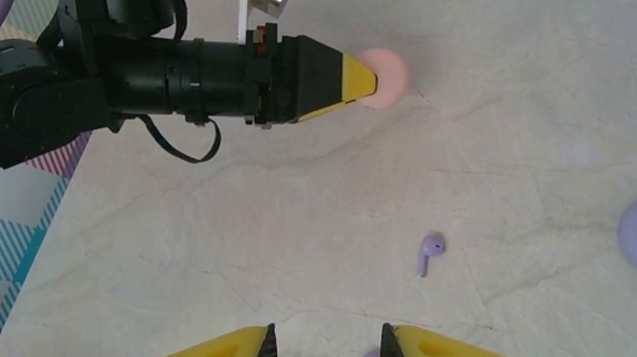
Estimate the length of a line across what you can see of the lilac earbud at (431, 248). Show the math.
Physical span ≈ 3.0 cm
Opposite edges: (418, 266), (441, 235)
Span in the image = √((441 − 418)² + (266 − 235)²) = 39 px
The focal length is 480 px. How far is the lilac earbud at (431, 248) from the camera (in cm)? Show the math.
Distance from the camera = focal length × physical span / span in the image = 480 × 3.0 / 39 = 36.9 cm
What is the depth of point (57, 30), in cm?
31.5
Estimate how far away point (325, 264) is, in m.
0.41
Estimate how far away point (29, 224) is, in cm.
72.8
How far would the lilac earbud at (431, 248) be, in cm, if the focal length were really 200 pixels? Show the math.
Distance from the camera = focal length × physical span / span in the image = 200 × 3.0 / 39 = 15.4 cm
